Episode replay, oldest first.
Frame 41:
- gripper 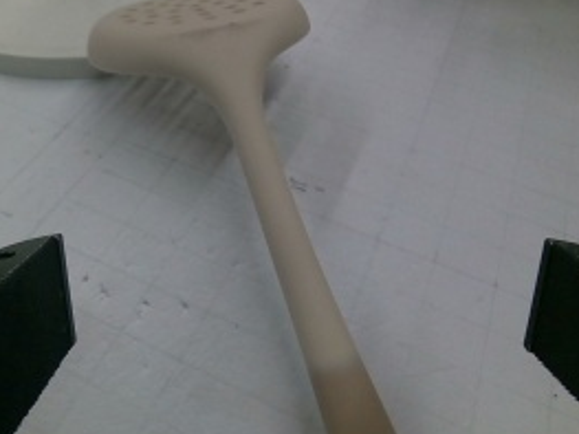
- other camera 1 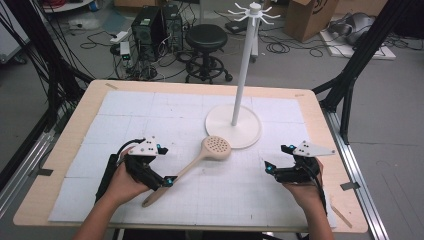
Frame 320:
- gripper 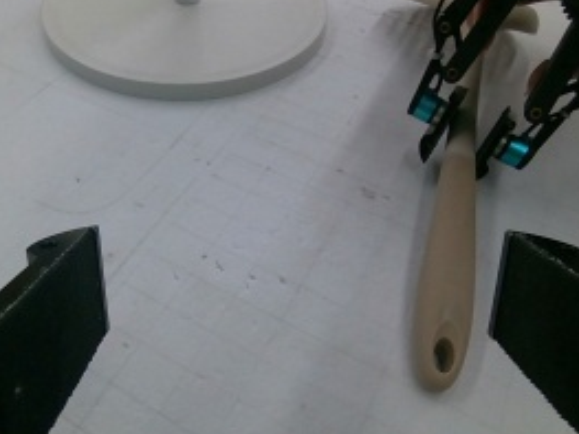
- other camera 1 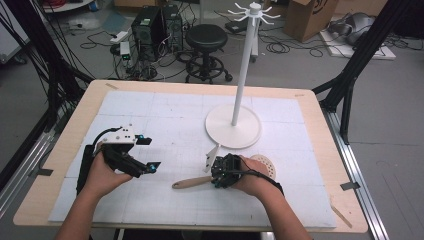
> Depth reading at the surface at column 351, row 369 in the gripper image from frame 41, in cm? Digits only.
15.7
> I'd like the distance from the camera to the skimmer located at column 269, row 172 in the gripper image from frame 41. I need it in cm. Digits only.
16.9
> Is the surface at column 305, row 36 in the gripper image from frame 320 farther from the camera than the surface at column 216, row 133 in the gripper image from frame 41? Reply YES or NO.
YES
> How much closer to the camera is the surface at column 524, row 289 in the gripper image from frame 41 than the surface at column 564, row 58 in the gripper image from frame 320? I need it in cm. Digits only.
3.6
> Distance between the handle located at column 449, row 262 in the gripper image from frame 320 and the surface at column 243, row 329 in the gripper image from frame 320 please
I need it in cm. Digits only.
9.7
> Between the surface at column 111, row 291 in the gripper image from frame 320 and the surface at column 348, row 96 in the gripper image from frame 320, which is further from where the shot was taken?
surface at column 348, row 96 in the gripper image from frame 320
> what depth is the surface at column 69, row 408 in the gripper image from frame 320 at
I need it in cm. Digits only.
17.9
